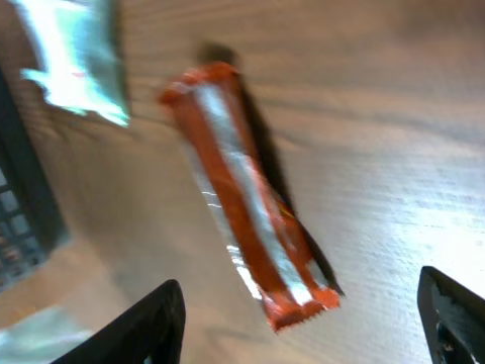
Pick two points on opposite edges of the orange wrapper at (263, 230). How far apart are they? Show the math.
Actual size: about 17.0 cm
Edges: (190, 72), (304, 318)
Apparent size = sqrt((304 - 190)^2 + (318 - 72)^2) = 271 px
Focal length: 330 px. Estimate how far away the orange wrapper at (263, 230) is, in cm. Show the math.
Depth = focal length * actual size / apparent size = 330 * 17.0 / 271 = 20.7 cm
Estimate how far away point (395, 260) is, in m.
0.183
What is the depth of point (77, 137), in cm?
36.4
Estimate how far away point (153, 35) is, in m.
0.228
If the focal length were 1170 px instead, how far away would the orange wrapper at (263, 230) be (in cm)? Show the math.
Depth = focal length * actual size / apparent size = 1170 * 17.0 / 271 = 73.4 cm
